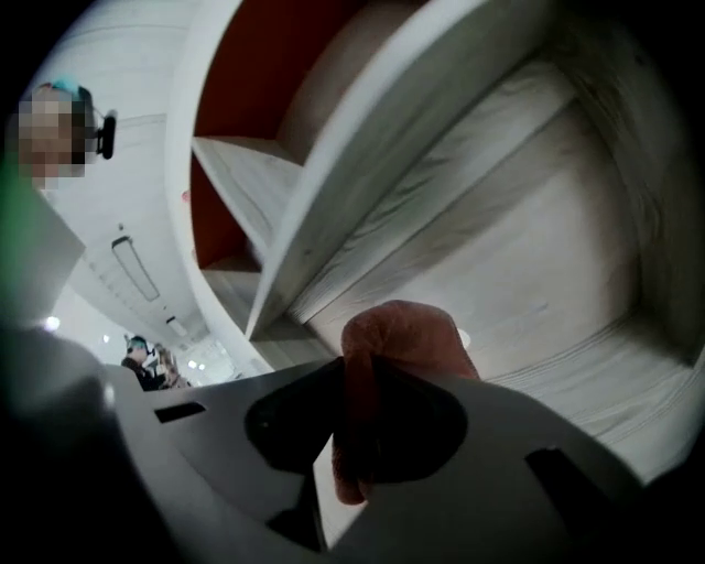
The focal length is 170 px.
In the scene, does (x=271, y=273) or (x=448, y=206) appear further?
(x=448, y=206)

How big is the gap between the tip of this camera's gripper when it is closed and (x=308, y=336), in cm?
34.6

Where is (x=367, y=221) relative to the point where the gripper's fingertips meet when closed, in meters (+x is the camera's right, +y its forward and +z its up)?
(0.022, 0.085, 0.121)

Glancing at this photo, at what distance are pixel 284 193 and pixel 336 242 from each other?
0.084 metres

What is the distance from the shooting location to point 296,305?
36.5 centimetres

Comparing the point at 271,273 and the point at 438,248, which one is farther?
the point at 438,248

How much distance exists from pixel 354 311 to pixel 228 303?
0.974 feet

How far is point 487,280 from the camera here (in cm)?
16.9

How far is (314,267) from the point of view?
22.2cm

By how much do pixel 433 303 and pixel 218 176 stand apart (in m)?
0.296

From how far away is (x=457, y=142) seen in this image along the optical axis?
0.365 feet

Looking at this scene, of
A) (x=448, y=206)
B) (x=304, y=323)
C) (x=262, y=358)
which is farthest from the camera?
(x=304, y=323)

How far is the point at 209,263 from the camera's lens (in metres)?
0.337

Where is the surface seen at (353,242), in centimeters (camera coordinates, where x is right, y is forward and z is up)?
(-0.2, 21.5, 4.8)

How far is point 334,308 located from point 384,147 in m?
0.286

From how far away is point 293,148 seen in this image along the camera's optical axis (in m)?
0.210

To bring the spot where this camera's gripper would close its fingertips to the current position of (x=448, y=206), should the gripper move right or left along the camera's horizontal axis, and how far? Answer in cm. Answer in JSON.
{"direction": "right", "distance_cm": 10.5}

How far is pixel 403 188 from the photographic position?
0.155 meters

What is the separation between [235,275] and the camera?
14.77 inches

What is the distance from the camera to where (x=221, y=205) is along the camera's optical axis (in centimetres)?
24.4

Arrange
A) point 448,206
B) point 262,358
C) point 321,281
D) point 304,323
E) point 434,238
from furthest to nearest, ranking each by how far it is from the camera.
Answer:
point 304,323, point 262,358, point 321,281, point 434,238, point 448,206

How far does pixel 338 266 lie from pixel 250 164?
0.180 metres

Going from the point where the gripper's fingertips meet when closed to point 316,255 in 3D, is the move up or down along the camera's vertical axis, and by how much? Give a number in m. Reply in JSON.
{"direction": "up", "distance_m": 0.080}

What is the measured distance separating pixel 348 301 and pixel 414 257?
0.145 metres

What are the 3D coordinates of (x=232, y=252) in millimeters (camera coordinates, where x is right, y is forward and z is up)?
(-325, 384, 70)

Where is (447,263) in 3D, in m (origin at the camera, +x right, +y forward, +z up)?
(0.112, 0.185, 0.018)

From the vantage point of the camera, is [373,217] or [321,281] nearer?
[373,217]
